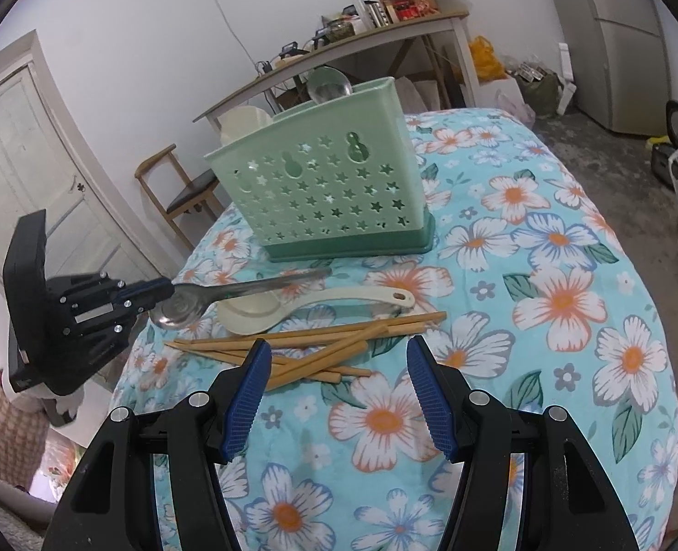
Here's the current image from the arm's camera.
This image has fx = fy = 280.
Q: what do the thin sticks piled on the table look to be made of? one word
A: wood
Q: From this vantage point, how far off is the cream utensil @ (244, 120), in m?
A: Approximately 0.253 m.
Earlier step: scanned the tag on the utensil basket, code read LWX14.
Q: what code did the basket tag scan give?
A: LWX14
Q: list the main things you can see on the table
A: A green basket with utensils in it, a metal spoon, a cream spoon and some chopsticks.
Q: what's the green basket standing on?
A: the floral tablecloth
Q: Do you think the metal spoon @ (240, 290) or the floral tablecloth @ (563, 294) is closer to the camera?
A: The floral tablecloth.
